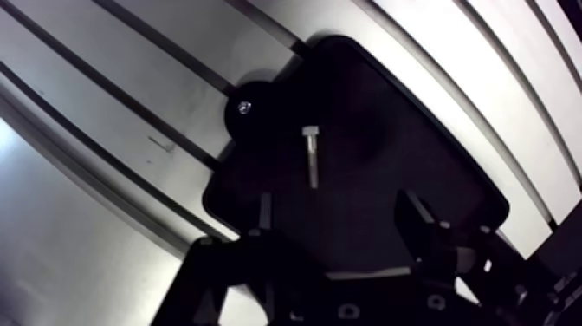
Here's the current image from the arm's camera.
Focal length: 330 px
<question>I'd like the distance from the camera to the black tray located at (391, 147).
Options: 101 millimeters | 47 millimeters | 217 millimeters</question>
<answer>217 millimeters</answer>
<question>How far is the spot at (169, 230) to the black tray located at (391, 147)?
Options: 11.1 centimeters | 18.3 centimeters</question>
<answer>18.3 centimeters</answer>
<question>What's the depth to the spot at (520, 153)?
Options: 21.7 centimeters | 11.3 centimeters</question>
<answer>21.7 centimeters</answer>
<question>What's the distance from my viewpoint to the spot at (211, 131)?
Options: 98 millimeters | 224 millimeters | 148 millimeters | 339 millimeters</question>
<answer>224 millimeters</answer>
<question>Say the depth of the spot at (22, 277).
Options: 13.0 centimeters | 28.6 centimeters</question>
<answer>28.6 centimeters</answer>
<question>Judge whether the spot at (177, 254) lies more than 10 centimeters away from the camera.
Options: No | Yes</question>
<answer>Yes</answer>
